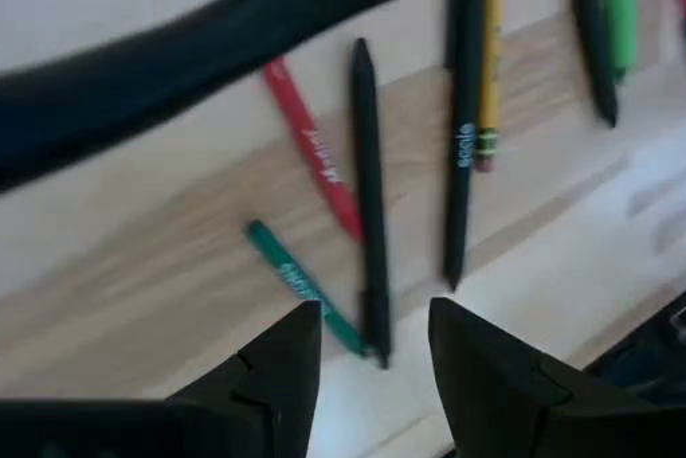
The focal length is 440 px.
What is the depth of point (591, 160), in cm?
23.7
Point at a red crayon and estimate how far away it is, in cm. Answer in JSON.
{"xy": [313, 147], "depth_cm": 16.4}
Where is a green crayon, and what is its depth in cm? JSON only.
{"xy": [279, 259], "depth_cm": 17.0}
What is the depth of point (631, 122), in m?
0.242
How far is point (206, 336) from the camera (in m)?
0.173
